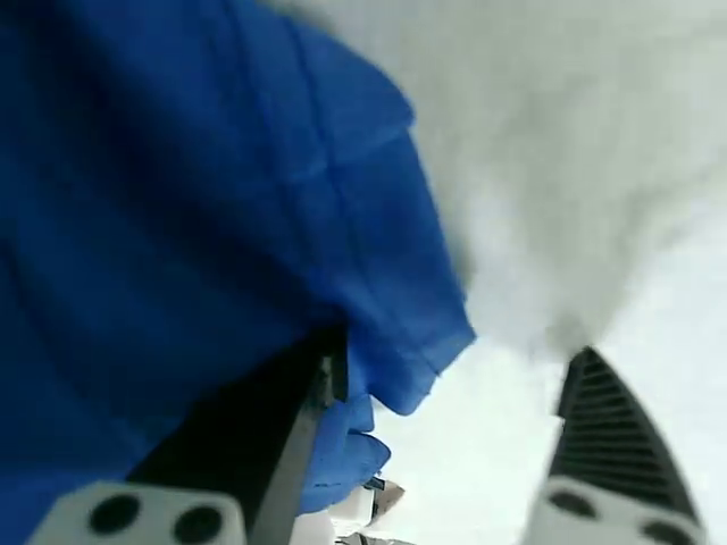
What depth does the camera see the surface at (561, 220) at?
0.084 m.

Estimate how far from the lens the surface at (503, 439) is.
0.167 m.

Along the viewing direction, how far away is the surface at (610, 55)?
0.061 m.

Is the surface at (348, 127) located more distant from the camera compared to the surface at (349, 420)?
No.

